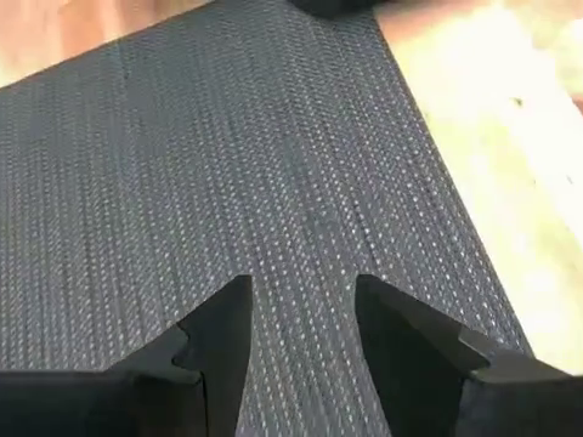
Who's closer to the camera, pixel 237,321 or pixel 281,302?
pixel 237,321
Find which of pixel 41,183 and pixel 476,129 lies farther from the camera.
pixel 41,183
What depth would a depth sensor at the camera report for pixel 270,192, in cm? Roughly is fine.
28
